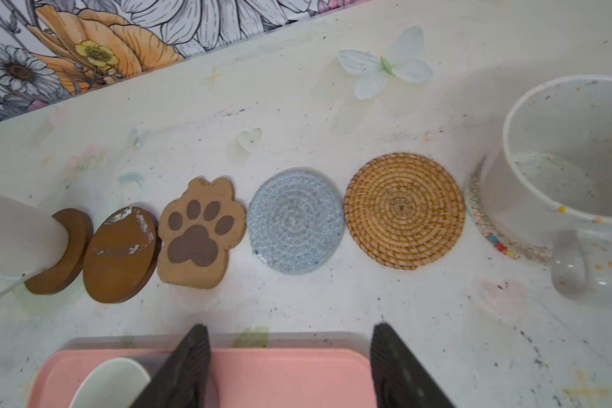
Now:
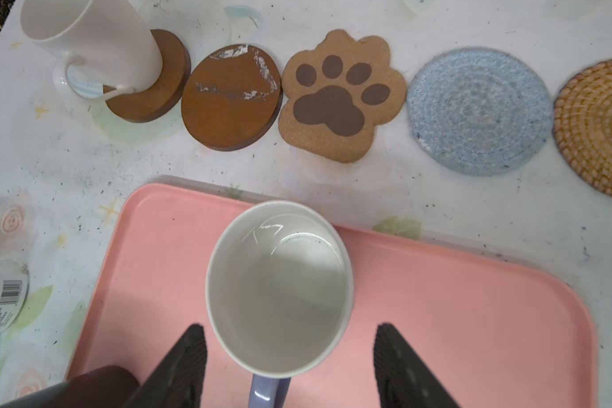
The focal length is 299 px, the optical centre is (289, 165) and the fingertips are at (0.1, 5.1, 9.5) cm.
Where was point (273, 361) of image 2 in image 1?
out of view
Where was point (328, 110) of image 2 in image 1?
[191, 246]
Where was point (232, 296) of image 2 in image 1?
out of view
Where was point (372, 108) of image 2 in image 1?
[223, 237]
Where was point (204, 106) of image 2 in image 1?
[99, 267]
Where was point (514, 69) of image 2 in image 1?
[313, 182]
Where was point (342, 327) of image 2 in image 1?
out of view
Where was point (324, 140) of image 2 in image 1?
[191, 273]
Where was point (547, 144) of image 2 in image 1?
[345, 235]
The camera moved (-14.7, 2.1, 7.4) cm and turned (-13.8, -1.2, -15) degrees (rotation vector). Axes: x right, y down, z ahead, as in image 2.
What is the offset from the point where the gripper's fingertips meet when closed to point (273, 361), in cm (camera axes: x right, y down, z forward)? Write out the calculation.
Match in image 1: out of view, so can't triangulate
Depth by eye ≈ 16.9 cm
Right of the camera ≈ -0.9 cm
Down from the camera ≈ 10.3 cm
From the fingertips = (right, down, depth) − fingertips = (-0.9, 10.3, 16.9) − (0.1, 5.1, 9.5) = (-1.0, 5.2, 7.4) cm
Between the fingers? no
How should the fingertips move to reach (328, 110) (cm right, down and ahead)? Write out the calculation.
Match in image 1: (191, 246)
Lens distortion: small
Without the rotation = (191, 246) rotated by (13.8, 1.2, 15) degrees = (192, 146)
Disparity in x = 192 − 328 = -136 px
Pixels from centre = 192 − 289 = -97 px
Depth = (focal length × move right − pixels from centre × move ahead) / disparity = (299 × (-14.7) − (-97) × 7.4) / (-136) = (-4395.3 − (-717.8)) / (-136) = -3677.5 / (-136) = 27.0 cm
Right of the camera ≈ 3.5 cm
Down from the camera ≈ -4.7 cm
From the fingertips = (right, down, depth) − fingertips = (3.5, -4.7, 27.0) − (0.1, 5.1, 9.5) = (3.4, -9.8, 17.5) cm
Between the fingers? no
